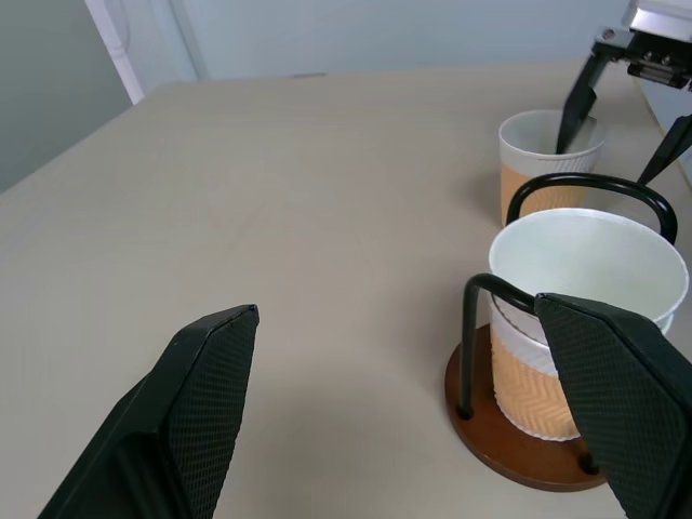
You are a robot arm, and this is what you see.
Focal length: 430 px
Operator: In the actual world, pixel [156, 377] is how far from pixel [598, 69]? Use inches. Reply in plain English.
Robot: Around 12.7 inches.
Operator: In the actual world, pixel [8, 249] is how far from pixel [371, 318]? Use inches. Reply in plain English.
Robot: Around 15.7 inches.
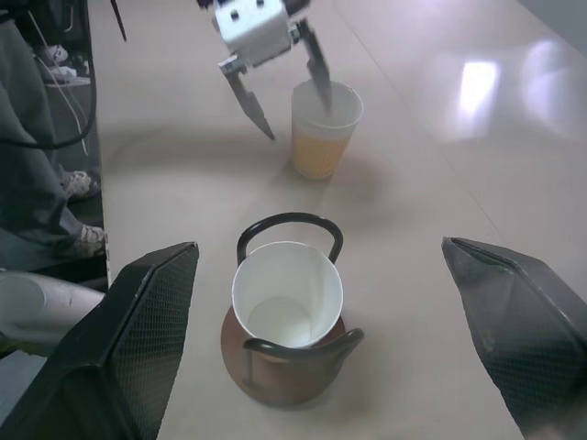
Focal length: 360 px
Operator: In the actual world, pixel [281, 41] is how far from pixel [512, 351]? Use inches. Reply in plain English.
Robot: Around 10.0 inches.
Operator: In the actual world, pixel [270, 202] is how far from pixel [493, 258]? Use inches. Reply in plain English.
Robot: Around 12.5 inches.
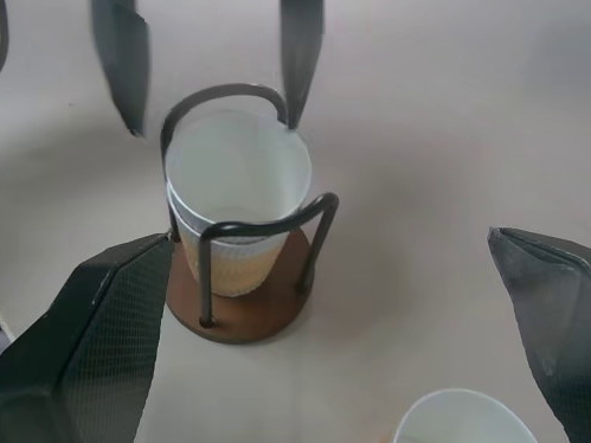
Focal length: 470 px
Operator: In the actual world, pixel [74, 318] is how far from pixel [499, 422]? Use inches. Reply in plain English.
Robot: Around 8.7 inches.
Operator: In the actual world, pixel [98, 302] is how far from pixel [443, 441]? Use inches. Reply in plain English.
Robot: Around 9.4 inches.
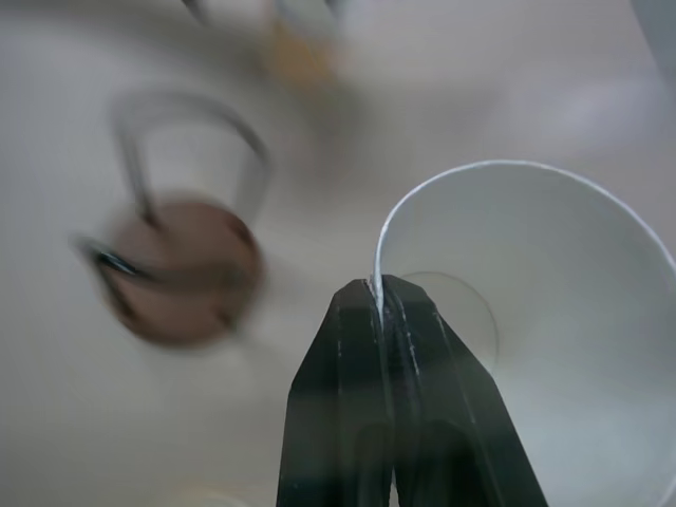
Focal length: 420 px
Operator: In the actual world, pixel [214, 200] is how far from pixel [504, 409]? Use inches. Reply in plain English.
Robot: Around 10.8 inches.
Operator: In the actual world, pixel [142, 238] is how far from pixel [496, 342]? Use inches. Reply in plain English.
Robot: Around 9.0 inches.
